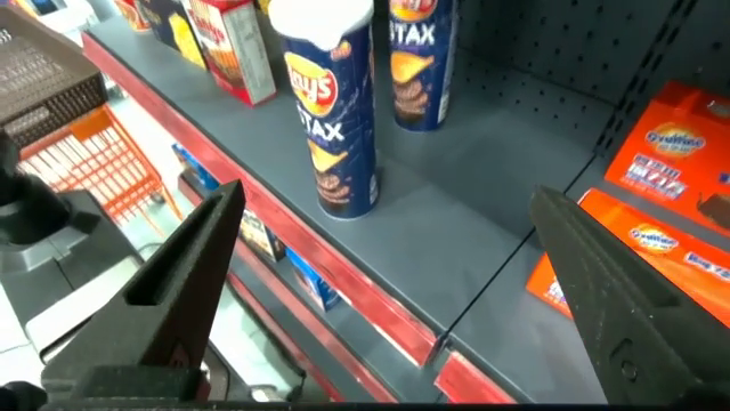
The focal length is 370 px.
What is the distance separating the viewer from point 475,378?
29.1 centimetres

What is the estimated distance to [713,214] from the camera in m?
0.337

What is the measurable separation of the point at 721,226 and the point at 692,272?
6.21 inches

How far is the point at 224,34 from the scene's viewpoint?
445mm

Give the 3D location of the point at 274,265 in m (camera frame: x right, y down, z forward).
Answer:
(-0.196, 0.133, 0.819)

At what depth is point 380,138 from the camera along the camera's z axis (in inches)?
17.75

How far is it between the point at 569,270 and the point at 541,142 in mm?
364

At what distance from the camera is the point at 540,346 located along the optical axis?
293 millimetres

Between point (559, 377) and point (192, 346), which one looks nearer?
point (192, 346)

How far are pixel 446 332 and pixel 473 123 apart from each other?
25.5cm

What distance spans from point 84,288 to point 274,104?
1.112 feet

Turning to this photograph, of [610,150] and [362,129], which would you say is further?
[610,150]

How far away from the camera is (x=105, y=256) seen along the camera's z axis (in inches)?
19.78

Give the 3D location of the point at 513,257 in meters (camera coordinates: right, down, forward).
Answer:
(0.137, 0.048, 0.339)

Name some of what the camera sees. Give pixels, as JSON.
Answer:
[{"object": "cart", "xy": [98, 160]}]

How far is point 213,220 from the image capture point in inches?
3.79

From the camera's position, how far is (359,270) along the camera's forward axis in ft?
1.170

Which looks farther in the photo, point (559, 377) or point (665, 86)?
point (665, 86)
